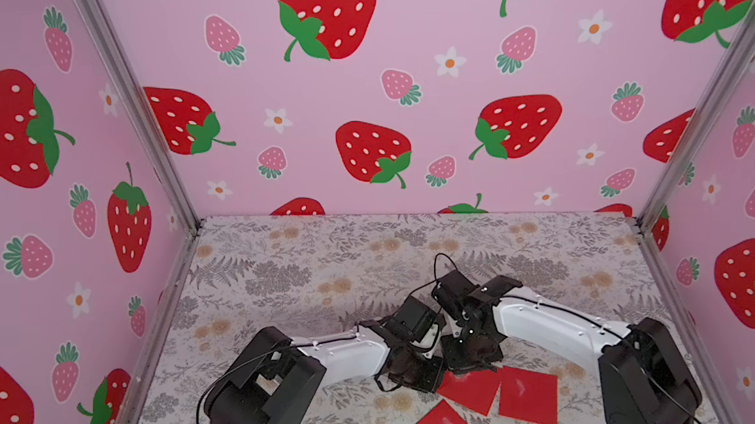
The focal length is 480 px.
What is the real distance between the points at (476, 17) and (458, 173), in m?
0.364
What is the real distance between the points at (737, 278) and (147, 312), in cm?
123.7
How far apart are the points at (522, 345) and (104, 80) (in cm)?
98.9
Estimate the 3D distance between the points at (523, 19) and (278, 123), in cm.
54.7
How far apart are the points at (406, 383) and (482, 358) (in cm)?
14.2
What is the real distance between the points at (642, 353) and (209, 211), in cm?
106.0
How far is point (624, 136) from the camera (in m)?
1.091
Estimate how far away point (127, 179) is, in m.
0.999
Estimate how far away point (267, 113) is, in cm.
104.0
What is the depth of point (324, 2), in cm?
87.4
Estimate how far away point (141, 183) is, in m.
1.031
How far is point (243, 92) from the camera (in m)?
1.000
